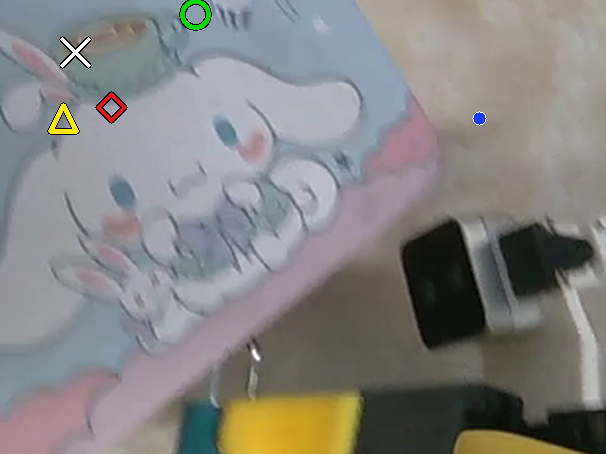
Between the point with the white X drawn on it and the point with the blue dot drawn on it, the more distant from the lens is the point with the blue dot drawn on it.
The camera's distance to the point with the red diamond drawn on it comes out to 183 mm.
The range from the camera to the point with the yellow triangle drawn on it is 176 mm.
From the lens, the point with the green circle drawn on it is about 203 mm away.
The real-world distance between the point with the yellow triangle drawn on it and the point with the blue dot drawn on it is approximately 238 mm.
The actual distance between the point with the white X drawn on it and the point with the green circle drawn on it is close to 37 mm.
